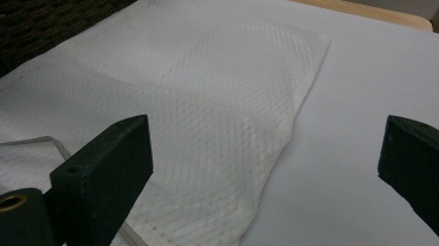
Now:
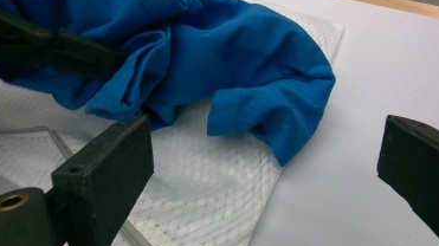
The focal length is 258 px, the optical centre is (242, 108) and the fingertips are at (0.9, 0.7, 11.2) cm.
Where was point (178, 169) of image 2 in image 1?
[175, 174]
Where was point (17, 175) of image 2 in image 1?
[18, 184]
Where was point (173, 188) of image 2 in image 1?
[170, 193]
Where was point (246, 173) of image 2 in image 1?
[238, 177]
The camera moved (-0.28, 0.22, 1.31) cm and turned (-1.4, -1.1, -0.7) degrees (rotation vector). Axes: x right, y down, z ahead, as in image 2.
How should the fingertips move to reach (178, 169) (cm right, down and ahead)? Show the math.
In image 1: (175, 174)
Lens distortion: small
Corrected for the turn = (175, 174) rotated by (1.4, 1.1, 0.7) degrees = (180, 166)
Disparity in y = 166 − 169 = -3 px, too small to triangulate
Estimated depth ≈ 17.9 cm
Right of the camera = (x − centre x) × depth / focal length = (178 − 242) × 17.9 / 258 = -4.4 cm
Down from the camera = (y − centre y) × depth / focal length = (169 − 108) × 17.9 / 258 = 4.2 cm
Offset = (right, down, depth) − fingertips = (-4.4, 4.2, 17.9) − (0.9, 0.7, 11.2) = (-5.3, 3.5, 6.7) cm
Between the fingers? no
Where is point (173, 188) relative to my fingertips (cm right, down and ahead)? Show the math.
In image 1: (170, 193)
Lens distortion: small
Corrected for the turn = (170, 193) rotated by (1.4, 1.1, 0.7) degrees = (175, 185)
Disparity in y = 185 − 188 = -3 px, too small to triangulate
Estimated depth ≈ 17.0 cm
Right of the camera = (x − centre x) × depth / focal length = (173 − 242) × 17.0 / 258 = -4.5 cm
Down from the camera = (y − centre y) × depth / focal length = (188 − 108) × 17.0 / 258 = 5.3 cm
Offset = (right, down, depth) − fingertips = (-4.5, 5.3, 17.0) − (0.9, 0.7, 11.2) = (-5.4, 4.6, 5.8) cm
Between the fingers? no
